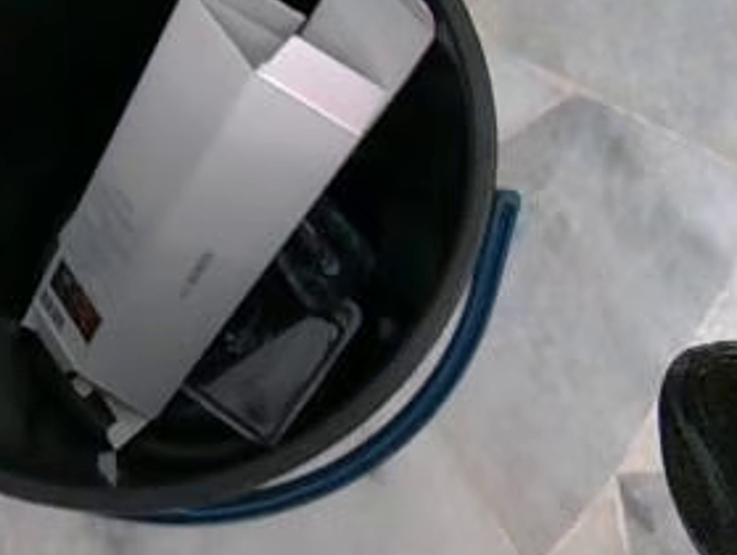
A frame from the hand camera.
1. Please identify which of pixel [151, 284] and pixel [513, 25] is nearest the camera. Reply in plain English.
It's pixel [151, 284].
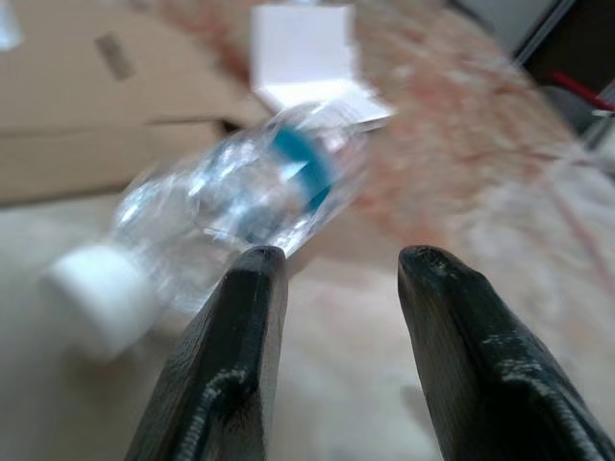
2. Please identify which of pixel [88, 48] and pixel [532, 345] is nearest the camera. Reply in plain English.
It's pixel [532, 345].
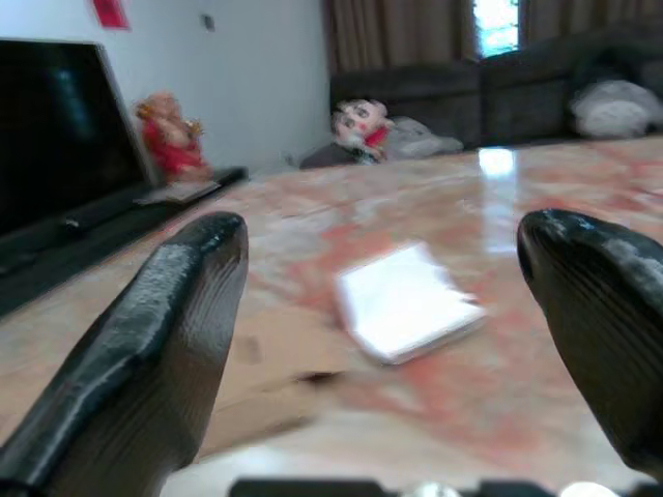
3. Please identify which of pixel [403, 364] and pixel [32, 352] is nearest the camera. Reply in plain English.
It's pixel [403, 364].
